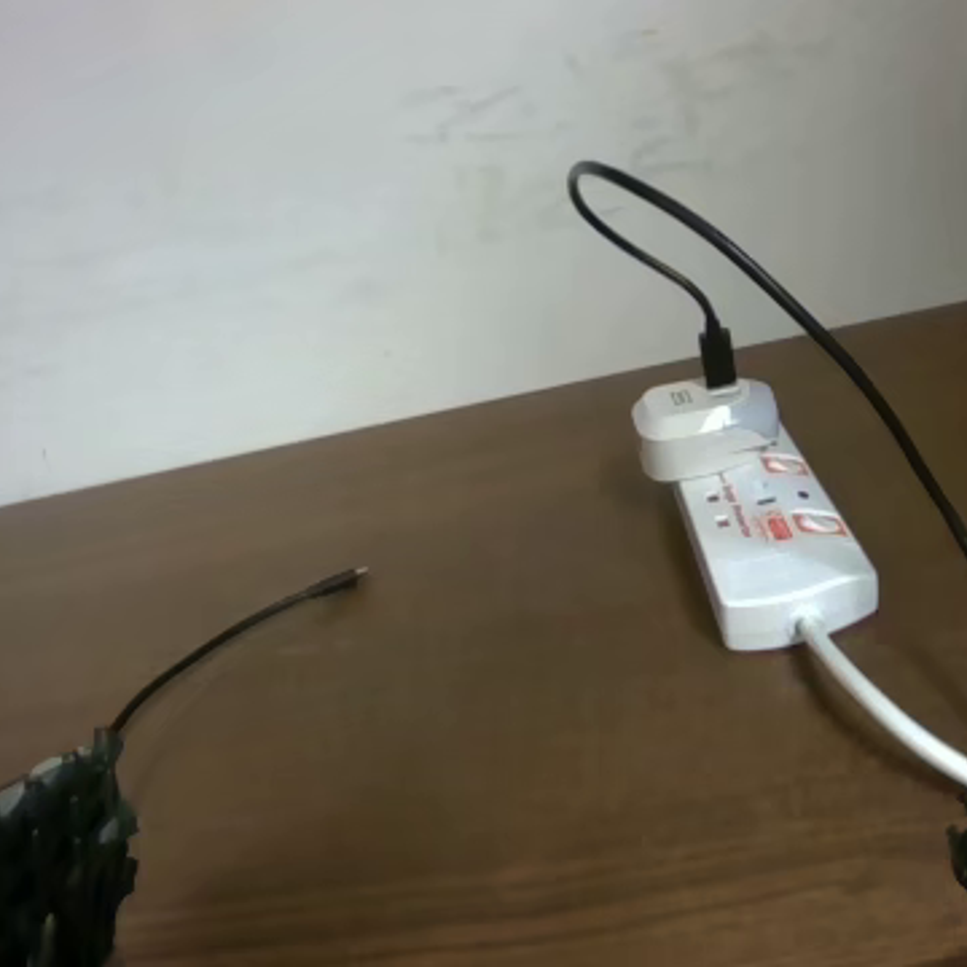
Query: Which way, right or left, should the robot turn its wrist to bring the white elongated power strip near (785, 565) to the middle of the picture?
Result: Right.
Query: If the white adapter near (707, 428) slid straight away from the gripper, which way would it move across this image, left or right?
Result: Right.
